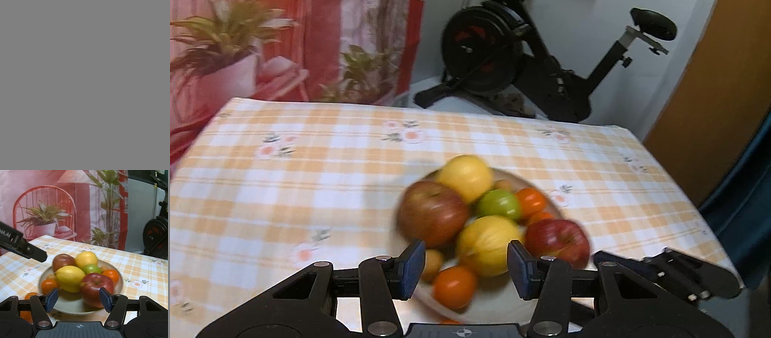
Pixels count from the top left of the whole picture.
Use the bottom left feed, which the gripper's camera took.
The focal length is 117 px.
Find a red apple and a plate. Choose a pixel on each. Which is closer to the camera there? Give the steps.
Red apple: at (97, 285), depth ≈ 18.6 cm
Plate: at (78, 307), depth ≈ 21.8 cm
Depths: 18.6 < 21.8
Closer to the camera: red apple
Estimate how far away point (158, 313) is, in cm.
5.8
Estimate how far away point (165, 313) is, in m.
0.055
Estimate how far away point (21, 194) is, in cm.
53.5
